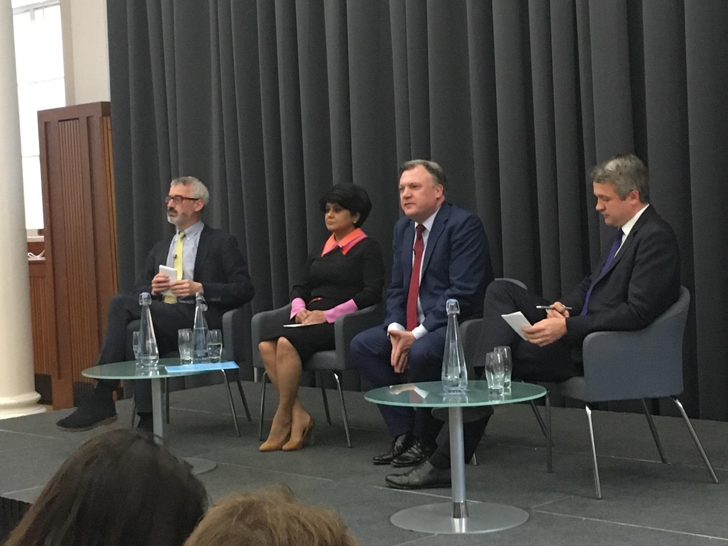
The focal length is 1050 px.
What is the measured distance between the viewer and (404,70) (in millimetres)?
5600

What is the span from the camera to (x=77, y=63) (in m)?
7.75

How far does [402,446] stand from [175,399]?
237 centimetres

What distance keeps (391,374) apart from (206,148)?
2.92 meters

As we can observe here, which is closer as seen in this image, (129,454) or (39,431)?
(129,454)

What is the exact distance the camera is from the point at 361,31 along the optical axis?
5.71 metres

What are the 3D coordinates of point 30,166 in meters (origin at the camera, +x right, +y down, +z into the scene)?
(-2.83, -0.91, 8.87)

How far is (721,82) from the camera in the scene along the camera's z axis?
177 inches

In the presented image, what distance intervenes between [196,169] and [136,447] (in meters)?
5.71

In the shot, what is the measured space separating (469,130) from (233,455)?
2.10m

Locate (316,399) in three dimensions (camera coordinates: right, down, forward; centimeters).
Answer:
(-26, 70, 577)

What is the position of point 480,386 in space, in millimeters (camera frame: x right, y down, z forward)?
(381, 373, 3437)

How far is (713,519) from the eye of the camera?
312cm

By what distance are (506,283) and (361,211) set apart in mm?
1063

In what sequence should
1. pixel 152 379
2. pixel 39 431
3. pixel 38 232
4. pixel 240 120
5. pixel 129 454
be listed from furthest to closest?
1. pixel 38 232
2. pixel 240 120
3. pixel 39 431
4. pixel 152 379
5. pixel 129 454

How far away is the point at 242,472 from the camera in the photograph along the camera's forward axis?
4152 millimetres

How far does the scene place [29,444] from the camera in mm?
4998

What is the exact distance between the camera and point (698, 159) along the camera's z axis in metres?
4.49

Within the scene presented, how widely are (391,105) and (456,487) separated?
3.02 metres

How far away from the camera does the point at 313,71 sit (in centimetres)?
603

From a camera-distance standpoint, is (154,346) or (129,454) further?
(154,346)

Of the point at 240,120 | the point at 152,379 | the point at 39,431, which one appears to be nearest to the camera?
the point at 152,379

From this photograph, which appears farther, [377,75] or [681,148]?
[377,75]
